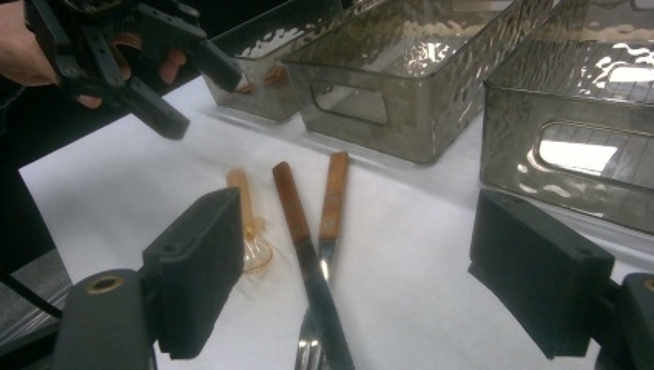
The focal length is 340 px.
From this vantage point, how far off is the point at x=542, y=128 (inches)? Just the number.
7

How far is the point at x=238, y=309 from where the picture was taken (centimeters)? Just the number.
21

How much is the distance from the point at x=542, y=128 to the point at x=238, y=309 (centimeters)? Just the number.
21

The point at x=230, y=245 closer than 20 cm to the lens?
Yes

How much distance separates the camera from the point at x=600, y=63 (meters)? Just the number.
0.32

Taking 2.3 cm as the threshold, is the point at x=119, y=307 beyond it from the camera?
Yes

